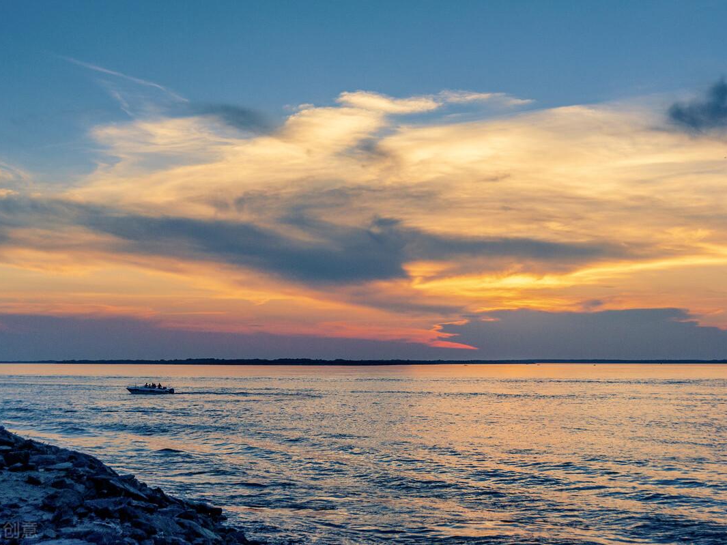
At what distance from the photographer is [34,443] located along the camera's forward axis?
31941 millimetres

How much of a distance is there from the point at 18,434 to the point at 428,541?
43445 mm

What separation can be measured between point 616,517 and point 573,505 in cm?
232

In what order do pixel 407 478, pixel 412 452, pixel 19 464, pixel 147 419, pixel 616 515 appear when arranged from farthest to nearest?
pixel 147 419
pixel 412 452
pixel 407 478
pixel 616 515
pixel 19 464

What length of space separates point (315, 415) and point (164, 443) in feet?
88.0

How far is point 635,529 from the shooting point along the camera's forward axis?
24.3m

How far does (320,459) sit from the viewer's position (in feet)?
133

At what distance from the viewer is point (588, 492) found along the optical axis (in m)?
30.8

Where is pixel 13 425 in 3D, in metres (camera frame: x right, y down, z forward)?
(-33.40, 14.63, 59.82)

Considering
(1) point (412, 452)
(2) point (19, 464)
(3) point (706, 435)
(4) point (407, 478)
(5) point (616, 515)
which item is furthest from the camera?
(3) point (706, 435)

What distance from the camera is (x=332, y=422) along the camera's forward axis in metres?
64.7

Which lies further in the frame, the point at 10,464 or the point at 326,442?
the point at 326,442

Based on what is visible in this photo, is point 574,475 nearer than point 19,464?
No

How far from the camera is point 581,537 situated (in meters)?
23.1

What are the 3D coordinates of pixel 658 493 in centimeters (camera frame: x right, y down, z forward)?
(1463, 1099, 3057)

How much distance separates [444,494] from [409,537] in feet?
24.8

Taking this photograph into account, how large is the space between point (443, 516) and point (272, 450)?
21035 mm

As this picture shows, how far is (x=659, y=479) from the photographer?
112ft

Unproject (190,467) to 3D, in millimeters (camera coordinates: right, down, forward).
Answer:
(-10398, 11739, 37447)

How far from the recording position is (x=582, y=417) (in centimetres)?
7327

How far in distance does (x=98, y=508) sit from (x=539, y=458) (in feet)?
104

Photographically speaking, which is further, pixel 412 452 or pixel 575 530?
pixel 412 452

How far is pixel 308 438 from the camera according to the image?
5107cm
